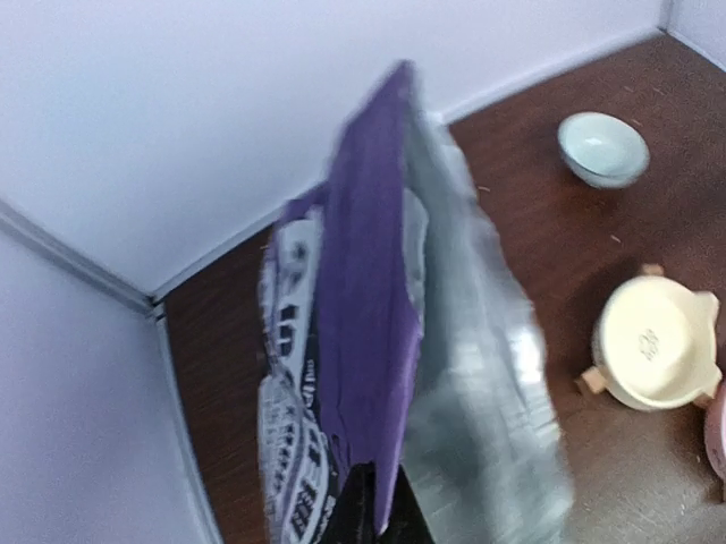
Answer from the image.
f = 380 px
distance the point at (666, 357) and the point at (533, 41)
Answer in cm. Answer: 50.6 cm
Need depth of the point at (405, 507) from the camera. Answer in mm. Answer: 70 mm
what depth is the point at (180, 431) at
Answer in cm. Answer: 44.0 cm
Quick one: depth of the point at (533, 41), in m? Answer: 0.497 m
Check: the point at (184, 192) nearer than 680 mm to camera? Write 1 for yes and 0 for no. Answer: 1
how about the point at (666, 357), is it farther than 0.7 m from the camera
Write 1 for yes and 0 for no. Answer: 0
